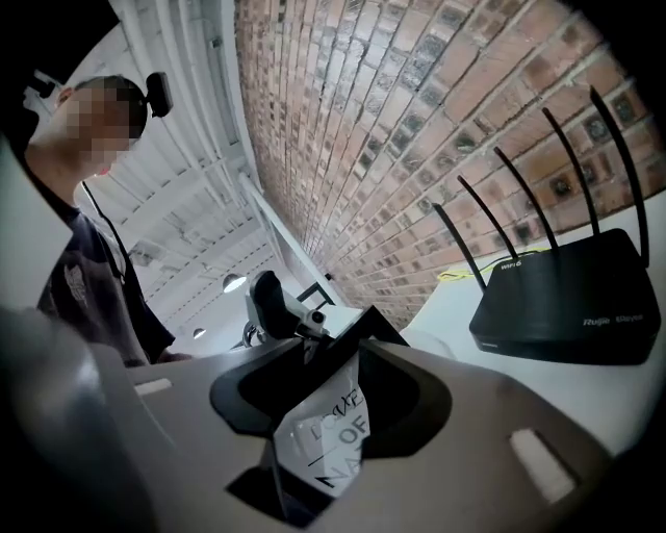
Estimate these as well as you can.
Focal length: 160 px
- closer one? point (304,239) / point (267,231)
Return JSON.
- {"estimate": "point (304,239)"}
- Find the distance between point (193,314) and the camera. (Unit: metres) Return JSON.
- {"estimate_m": 3.85}
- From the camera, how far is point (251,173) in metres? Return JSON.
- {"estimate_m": 1.66}
